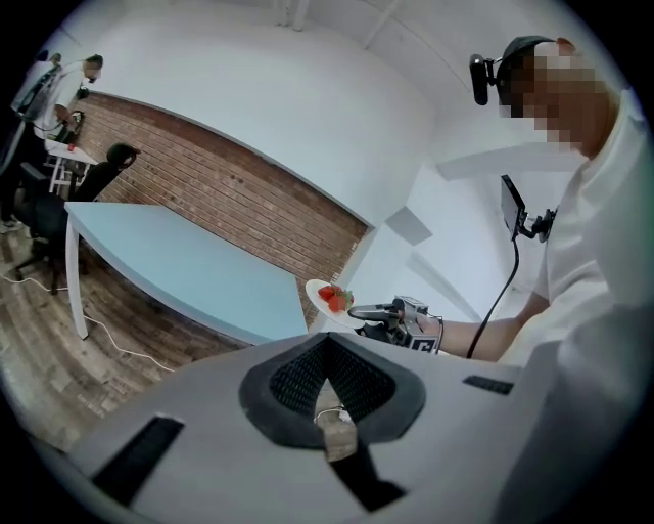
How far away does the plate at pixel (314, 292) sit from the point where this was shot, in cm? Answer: 30.8
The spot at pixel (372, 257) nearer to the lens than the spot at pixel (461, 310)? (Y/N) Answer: Y
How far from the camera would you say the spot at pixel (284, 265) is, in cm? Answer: 119.3
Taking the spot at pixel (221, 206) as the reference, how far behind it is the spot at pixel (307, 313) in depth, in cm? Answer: 37.9
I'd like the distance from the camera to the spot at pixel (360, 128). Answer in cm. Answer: 98.1
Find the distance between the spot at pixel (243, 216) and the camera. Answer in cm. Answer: 102.8
